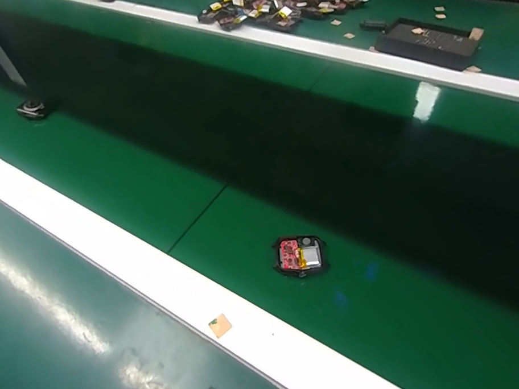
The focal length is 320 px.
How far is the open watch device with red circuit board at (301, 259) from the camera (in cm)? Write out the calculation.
Edges: (274, 265), (329, 265)
True size ≈ 4.9 cm
Size in the image = 329 - 274 = 55 px
Depth = focal length * true size / size in the image = 320 * 4.9 / 55 = 28.5 cm
